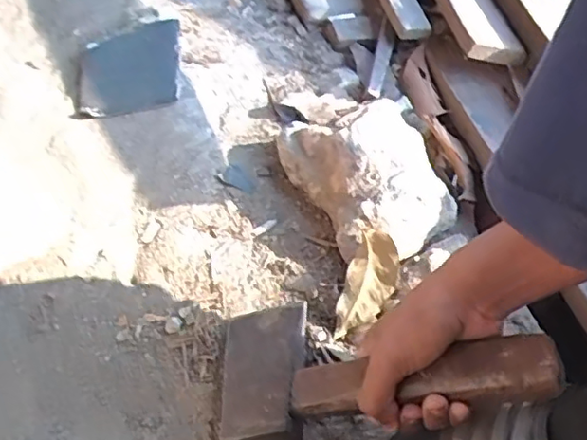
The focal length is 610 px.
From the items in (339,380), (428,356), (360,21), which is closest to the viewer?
(428,356)

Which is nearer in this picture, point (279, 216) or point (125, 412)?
point (125, 412)

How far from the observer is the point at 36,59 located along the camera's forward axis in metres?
0.720

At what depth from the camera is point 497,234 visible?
0.377 metres

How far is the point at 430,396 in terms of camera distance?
1.235 ft

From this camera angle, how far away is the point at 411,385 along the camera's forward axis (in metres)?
0.387

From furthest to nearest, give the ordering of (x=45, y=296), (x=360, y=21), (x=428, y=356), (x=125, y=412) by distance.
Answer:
(x=360, y=21)
(x=45, y=296)
(x=125, y=412)
(x=428, y=356)

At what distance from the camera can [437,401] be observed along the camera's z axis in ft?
1.224

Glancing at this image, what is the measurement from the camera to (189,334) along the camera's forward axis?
50.1cm

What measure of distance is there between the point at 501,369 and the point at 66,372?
327 mm

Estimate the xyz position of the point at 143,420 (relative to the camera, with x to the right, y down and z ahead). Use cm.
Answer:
(-11.3, 15.1, 46.3)

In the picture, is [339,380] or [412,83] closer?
[339,380]

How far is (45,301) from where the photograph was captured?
526 mm

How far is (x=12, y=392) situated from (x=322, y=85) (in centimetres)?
42.3

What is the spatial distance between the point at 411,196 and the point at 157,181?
0.793 ft

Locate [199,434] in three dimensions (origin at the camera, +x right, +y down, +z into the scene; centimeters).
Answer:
(-6.9, 15.8, 45.2)

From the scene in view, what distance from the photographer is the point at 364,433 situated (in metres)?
0.455

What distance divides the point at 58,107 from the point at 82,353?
11.72 inches

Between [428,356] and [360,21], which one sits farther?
[360,21]

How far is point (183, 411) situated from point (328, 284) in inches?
6.14

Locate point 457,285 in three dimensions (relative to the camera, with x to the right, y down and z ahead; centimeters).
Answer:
(9.9, 4.0, 37.1)

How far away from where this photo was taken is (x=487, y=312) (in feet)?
1.236

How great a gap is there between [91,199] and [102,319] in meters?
0.131
